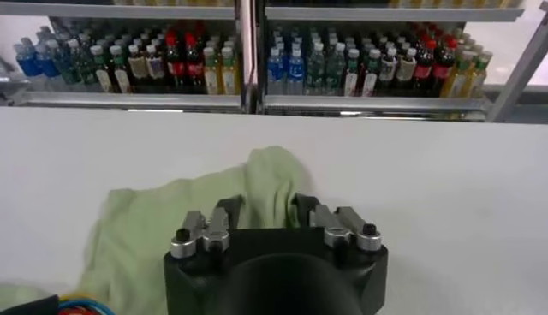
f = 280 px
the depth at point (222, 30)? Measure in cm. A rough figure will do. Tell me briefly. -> The estimated depth of point (222, 30) from the camera is 99 centimetres.
